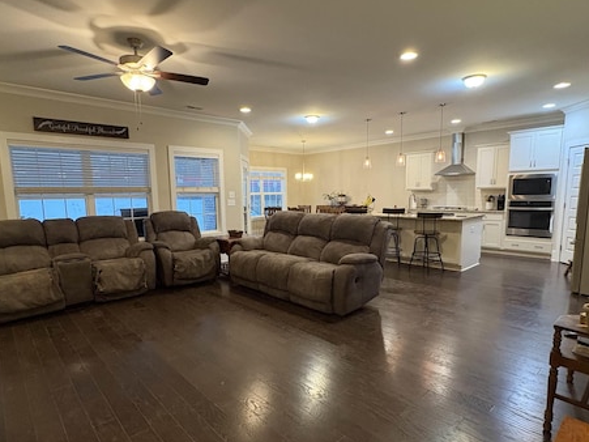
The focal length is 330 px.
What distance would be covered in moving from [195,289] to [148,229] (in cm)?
121

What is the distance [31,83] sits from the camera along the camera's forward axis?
425 cm

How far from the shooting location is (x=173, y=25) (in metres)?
2.85

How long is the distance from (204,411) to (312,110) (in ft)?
16.5

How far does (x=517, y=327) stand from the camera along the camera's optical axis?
3297mm

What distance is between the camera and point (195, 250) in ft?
16.3

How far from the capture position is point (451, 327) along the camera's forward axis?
3311 mm

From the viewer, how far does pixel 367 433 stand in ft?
6.06

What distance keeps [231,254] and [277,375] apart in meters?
2.63

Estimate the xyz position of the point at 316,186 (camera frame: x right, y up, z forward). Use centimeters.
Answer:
(72, 112, 1107)

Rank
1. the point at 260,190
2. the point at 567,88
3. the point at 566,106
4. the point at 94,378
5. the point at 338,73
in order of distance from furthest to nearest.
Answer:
the point at 260,190, the point at 566,106, the point at 567,88, the point at 338,73, the point at 94,378

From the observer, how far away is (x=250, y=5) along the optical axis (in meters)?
2.57

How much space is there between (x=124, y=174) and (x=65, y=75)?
5.53 feet

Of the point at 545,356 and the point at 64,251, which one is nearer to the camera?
the point at 545,356

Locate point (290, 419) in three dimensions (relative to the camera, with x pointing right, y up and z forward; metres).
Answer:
(-0.03, -1.22, 1.97)

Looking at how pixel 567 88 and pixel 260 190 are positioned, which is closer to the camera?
pixel 567 88

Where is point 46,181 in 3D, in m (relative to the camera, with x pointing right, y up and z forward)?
(-3.56, 0.56, 4.68)

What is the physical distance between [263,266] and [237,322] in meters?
0.99

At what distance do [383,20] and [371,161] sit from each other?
6932 millimetres

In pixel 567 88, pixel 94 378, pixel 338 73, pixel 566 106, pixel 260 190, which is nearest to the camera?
pixel 94 378

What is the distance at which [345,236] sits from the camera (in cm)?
426

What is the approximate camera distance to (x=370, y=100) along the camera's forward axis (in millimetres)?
5196
